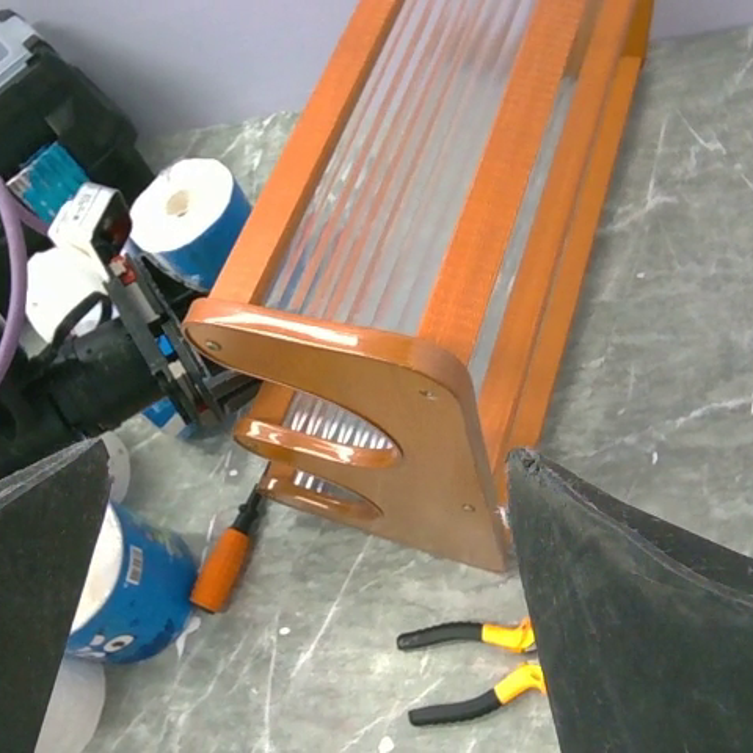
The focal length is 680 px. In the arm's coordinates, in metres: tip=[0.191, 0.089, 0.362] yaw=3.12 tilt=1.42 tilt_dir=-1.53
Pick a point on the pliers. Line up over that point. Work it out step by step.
Pliers: pixel (516, 639)
Going straight down, the gripper lands at: (531, 666)
Error right in the picture ≈ -0.005 m
Error up in the picture ≈ 0.015 m
Picture right, in the arm's axes = (cos(yaw), sin(yaw)) = (cos(3.12), sin(3.12)) = (-1.000, 0.022)
Picture up, in the arm's axes = (-sin(yaw), cos(yaw)) = (-0.022, -1.000)
Move = error right · picture right + error up · picture up = -0.005 · (-1.000, 0.022) + 0.015 · (-0.022, -1.000) = (0.005, -0.015) m
Target = tip + move = (0.191, 0.089) + (0.005, -0.015) = (0.196, 0.074) m
Distance to move = √(0.005² + (-0.015)²) = 0.016 m
Lined up already (within 0.02 m)? 0.016 < 0.02, so yes
